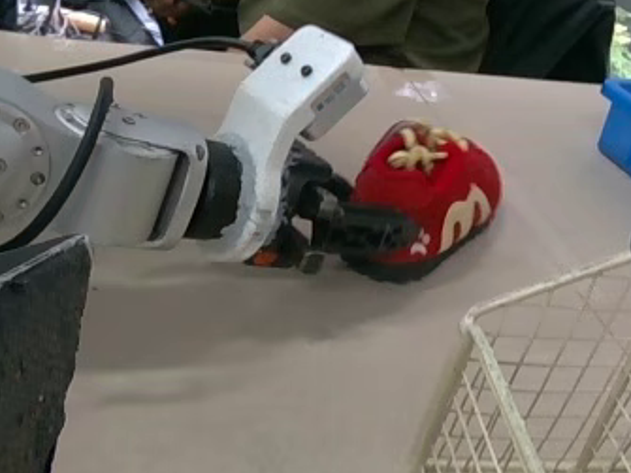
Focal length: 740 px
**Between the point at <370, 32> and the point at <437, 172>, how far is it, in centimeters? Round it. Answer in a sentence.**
The point at <370, 32> lies at a distance from the point at <437, 172> of about 49 cm.

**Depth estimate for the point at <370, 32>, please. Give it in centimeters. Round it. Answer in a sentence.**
The point at <370, 32> appears at a camera distance of 87 cm.

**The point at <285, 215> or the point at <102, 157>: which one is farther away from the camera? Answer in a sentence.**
Looking at the point at <285, 215> and the point at <102, 157>, the one further back is the point at <285, 215>.

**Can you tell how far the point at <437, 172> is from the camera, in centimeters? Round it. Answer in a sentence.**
The camera sees the point at <437, 172> at a depth of 42 cm.

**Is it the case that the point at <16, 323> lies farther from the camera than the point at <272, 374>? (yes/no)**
no

